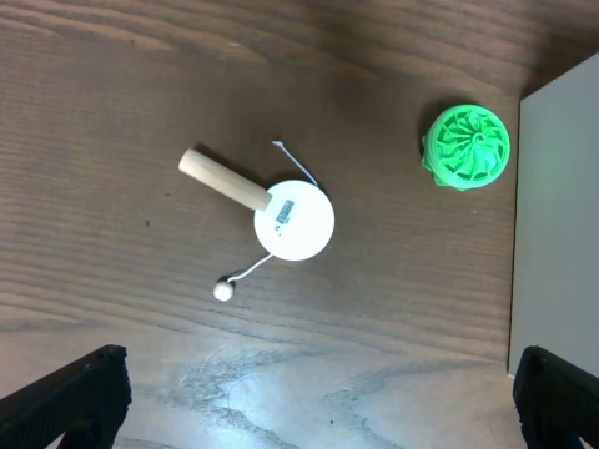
Euclidean distance the spot at 516,223 to the spot at 185,92 (centimeters): 23.6
camera-to-spot at 513,258 distance (centimeters): 26.6
